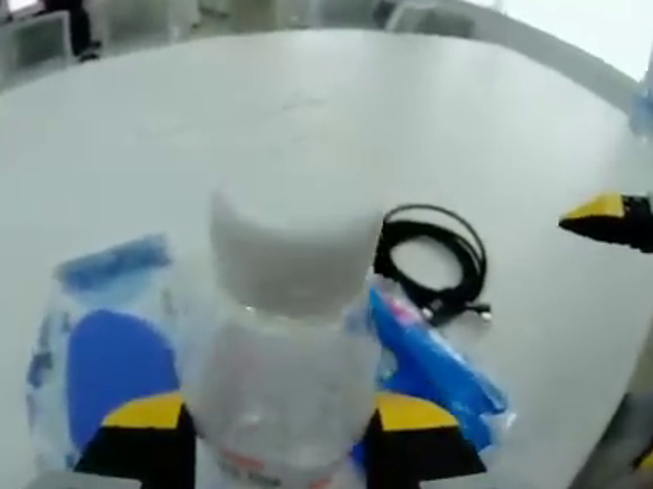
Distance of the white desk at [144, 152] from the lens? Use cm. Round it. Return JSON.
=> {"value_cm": 39}
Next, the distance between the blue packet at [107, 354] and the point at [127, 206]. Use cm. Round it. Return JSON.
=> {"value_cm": 17}
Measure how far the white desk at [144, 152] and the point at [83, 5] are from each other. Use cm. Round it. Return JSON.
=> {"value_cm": 199}
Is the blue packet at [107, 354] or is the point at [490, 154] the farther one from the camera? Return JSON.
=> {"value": "point at [490, 154]"}
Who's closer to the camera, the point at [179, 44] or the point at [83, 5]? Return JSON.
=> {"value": "point at [179, 44]"}
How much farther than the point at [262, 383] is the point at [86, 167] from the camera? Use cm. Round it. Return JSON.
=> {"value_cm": 28}
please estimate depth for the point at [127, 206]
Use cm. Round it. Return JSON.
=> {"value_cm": 31}
